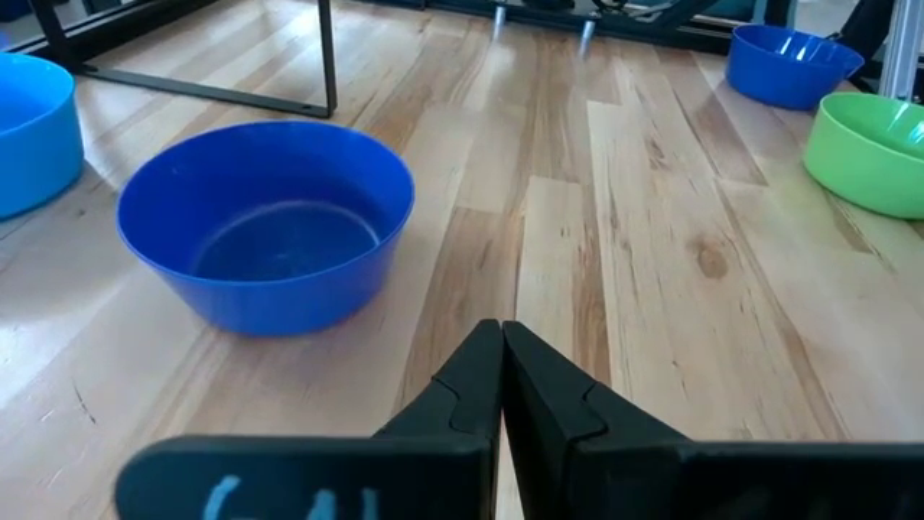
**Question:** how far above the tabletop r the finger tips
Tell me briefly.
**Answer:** I'd estimate 7.6 cm.

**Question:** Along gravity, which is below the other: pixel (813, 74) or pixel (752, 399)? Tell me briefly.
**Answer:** It's pixel (752, 399).

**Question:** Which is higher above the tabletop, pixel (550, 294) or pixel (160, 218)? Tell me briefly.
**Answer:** Pixel (160, 218) is higher.

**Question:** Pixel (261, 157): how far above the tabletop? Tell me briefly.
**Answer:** Its height is 3.0 cm.

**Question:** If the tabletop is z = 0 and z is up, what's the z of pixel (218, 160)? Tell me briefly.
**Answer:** Its height is 3.2 cm.

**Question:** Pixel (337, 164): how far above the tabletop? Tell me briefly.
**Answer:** It's 2.9 cm up.

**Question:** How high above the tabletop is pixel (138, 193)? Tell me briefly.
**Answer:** It's 4.1 cm up.

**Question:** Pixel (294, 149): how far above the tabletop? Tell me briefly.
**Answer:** Its height is 3.3 cm.

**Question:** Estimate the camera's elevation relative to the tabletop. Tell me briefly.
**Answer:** It's 16.4 cm up.

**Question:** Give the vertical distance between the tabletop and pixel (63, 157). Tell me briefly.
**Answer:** It's 1.8 cm up.

